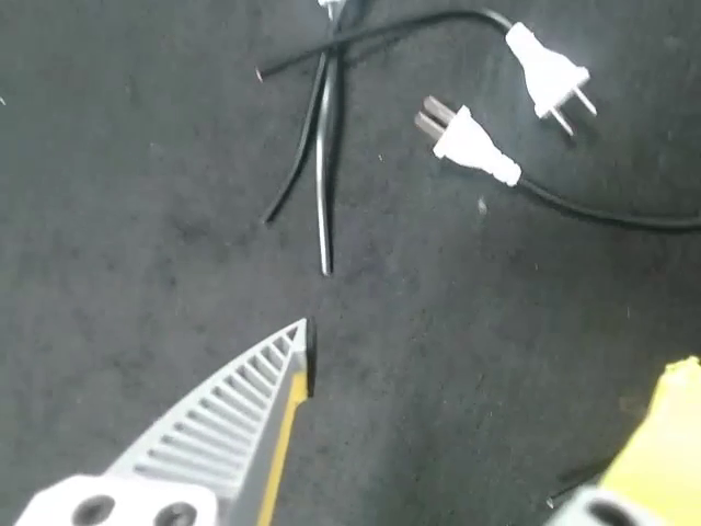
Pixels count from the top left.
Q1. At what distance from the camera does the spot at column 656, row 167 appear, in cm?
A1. 22.5 centimeters

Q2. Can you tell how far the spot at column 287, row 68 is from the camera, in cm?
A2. 24.7 centimeters

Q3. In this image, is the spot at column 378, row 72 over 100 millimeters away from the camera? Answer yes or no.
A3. yes

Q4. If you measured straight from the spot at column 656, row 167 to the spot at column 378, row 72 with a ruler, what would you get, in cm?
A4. 13.4 centimeters

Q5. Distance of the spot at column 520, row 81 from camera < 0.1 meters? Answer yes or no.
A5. no

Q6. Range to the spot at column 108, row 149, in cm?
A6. 26.3 centimeters

